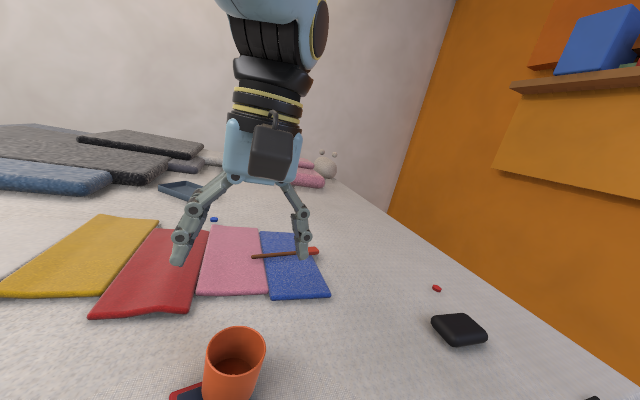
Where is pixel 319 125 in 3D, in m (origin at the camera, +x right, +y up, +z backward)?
(-0.005, 0.695, -2.121)

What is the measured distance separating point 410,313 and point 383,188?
7.071 ft

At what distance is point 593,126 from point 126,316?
1.938 m

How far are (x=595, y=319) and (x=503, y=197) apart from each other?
2.492 ft

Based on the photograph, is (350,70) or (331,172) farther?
(350,70)

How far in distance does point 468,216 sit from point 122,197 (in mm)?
2096

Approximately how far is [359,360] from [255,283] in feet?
0.812

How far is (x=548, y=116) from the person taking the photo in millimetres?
1318

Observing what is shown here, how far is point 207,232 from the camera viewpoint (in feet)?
2.105

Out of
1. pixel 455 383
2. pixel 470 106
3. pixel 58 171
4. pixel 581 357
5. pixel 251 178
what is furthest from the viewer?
pixel 470 106

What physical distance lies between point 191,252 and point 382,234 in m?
0.715

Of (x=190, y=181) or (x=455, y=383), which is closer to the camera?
(x=455, y=383)

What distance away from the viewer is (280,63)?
0.189 metres

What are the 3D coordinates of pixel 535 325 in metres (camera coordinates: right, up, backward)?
(0.562, -0.327, -0.593)

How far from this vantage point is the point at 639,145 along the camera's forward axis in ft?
3.307

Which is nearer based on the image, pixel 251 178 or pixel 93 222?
pixel 251 178

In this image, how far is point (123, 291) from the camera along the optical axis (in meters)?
0.395

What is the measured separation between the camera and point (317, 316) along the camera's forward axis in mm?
457

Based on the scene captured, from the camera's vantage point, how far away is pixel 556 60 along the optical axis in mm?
1312

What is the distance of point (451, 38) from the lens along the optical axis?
2125 mm

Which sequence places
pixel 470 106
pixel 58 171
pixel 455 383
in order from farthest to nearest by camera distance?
pixel 470 106, pixel 58 171, pixel 455 383

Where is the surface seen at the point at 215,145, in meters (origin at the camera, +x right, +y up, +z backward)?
(-0.877, 0.457, -1.909)

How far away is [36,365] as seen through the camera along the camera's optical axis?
28.1 cm
